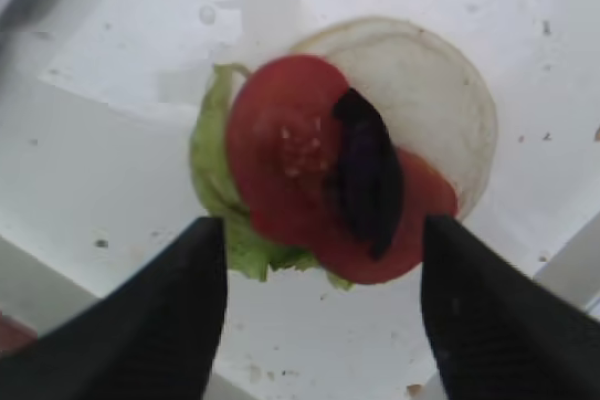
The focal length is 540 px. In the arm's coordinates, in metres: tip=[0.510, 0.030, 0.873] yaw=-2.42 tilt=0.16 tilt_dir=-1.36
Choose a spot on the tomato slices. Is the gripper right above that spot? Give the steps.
Tomato slices: at (282, 150)
Where the gripper would land: (309, 173)
Offset right in the picture ≈ -0.009 m
Offset up in the picture ≈ 0.008 m
Picture right, in the arm's axes = (cos(yaw), sin(yaw)) = (cos(-2.42), sin(-2.42)) = (-0.751, -0.661)
Picture up, in the arm's axes = (-sin(yaw), cos(yaw)) = (0.661, -0.751)
Move = offset right × picture right + offset up × picture up = -0.009 × (-0.751, -0.661) + 0.008 × (0.661, -0.751) = (0.012, 0.000) m
Target = tip + move = (0.510, 0.030) + (0.012, 0.000) = (0.522, 0.030) m
Length of the move = √(0.012² + 0.000²) = 0.012 m
Lined up (within 0.02 m)? 0.012 < 0.02, so yes
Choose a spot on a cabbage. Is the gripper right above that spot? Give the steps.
Cabbage: at (365, 172)
Where the gripper would land: (309, 173)
Offset right in the picture ≈ 0.017 m
Offset up in the picture ≈ 0.002 m
Picture right, in the arm's axes = (cos(yaw), sin(yaw)) = (cos(-2.42), sin(-2.42)) = (-0.751, -0.661)
Picture up, in the arm's axes = (-sin(yaw), cos(yaw)) = (0.661, -0.751)
Move = offset right × picture right + offset up × picture up = 0.017 × (-0.751, -0.661) + 0.002 × (0.661, -0.751) = (-0.011, -0.013) m
Target = tip + move = (0.510, 0.030) + (-0.011, -0.013) = (0.499, 0.017) m
Length of the move = √((-0.011)² + (-0.013)²) = 0.017 m
Lined up (within 0.02 m)? 0.017 < 0.02, so yes
